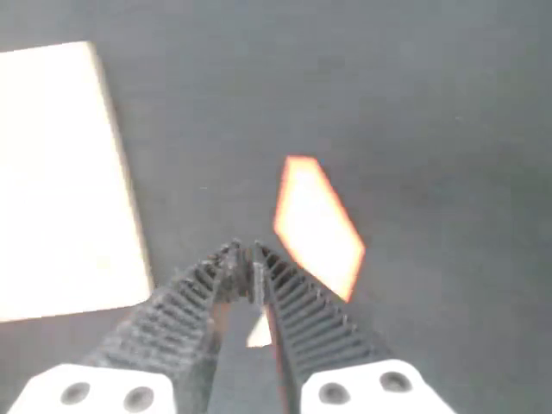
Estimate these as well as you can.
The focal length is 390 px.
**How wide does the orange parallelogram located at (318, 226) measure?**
~3.4 cm

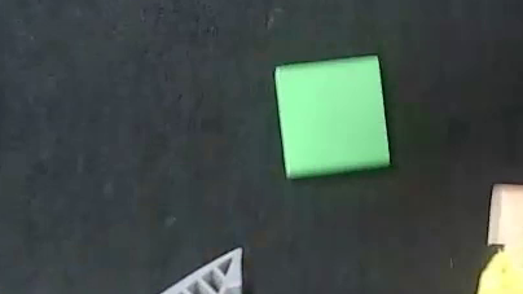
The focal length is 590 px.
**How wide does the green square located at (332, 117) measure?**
~3.6 cm

